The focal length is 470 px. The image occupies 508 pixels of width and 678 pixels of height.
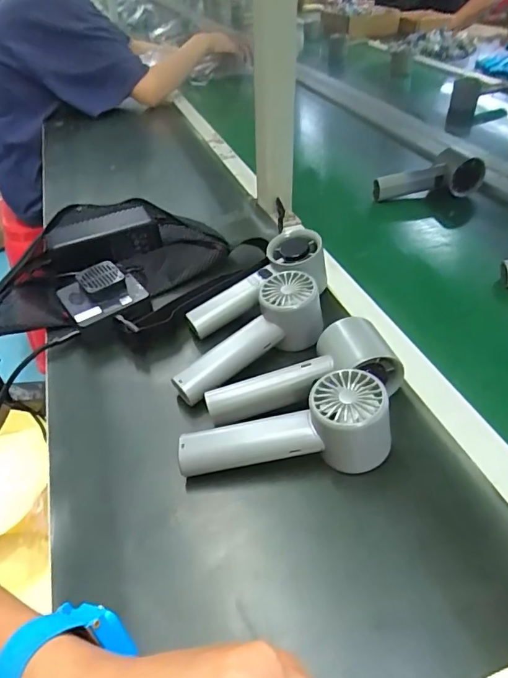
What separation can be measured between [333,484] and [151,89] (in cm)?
109.9

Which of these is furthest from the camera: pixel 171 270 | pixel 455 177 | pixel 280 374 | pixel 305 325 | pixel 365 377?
pixel 455 177

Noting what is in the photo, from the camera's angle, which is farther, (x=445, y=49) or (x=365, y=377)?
(x=445, y=49)

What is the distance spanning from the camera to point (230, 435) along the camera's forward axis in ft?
1.16

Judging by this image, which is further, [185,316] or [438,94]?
[438,94]

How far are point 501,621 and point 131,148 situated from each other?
998 mm

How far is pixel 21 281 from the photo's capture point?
1.761 feet

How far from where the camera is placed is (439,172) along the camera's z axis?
0.68 m

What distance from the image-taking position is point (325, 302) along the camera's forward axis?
0.51 meters

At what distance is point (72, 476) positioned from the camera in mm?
365

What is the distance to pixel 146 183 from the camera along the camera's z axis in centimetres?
89.6

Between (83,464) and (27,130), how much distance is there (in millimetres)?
988

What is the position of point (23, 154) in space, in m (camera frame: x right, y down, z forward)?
(-0.539, -0.432, 1.096)

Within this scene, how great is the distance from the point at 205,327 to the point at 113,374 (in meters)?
0.10

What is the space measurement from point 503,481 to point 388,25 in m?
1.80

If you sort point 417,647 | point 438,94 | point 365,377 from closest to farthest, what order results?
point 417,647 → point 365,377 → point 438,94

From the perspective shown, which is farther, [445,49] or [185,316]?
[445,49]

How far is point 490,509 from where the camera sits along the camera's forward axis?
0.31m

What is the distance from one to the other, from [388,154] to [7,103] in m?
0.87

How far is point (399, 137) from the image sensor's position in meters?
1.04

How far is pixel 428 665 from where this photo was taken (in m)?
0.26

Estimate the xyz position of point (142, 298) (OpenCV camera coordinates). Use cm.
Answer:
(-11.8, -4.3, 49.4)

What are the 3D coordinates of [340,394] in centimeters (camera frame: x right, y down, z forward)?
(6.2, 4.0, 33.5)
